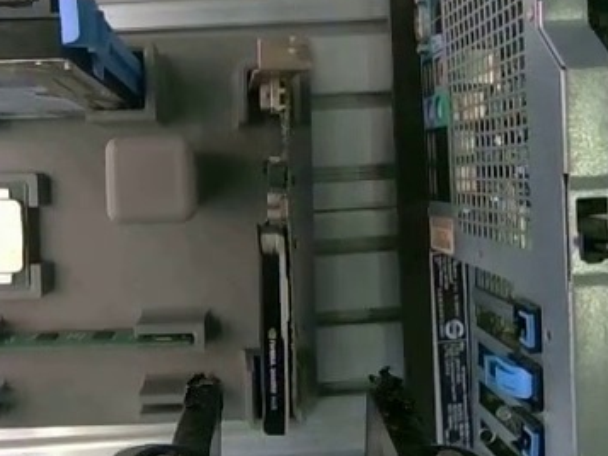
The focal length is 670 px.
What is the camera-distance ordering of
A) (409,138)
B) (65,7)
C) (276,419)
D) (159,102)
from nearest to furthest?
1. (65,7)
2. (276,419)
3. (159,102)
4. (409,138)

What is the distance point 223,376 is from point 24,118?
0.569 ft

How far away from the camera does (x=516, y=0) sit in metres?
0.231

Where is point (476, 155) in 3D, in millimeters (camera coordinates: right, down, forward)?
(71, -30, 283)

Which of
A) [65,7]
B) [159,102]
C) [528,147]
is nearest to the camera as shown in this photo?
[65,7]

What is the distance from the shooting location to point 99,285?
0.356 meters

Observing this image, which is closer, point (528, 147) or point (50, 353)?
point (528, 147)

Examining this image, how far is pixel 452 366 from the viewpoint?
36.4cm

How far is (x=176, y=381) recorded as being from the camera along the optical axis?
35.7 cm

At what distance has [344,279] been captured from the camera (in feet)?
1.227

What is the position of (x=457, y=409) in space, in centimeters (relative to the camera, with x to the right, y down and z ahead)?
(8.1, 9.6, 36.6)

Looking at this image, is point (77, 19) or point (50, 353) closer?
point (77, 19)

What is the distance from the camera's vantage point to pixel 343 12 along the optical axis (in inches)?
14.27

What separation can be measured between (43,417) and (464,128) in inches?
10.39

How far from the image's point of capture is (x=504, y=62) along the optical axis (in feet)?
0.802

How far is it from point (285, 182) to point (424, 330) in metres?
0.127

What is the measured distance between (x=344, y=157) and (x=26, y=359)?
20.4 cm

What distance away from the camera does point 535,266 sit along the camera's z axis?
23.0 cm

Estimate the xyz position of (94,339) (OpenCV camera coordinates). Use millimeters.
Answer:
(-108, 57, 342)

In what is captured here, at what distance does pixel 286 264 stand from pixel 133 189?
0.298 ft

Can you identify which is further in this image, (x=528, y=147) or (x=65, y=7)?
(x=528, y=147)

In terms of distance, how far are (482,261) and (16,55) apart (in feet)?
0.634

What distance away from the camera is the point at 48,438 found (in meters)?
0.367
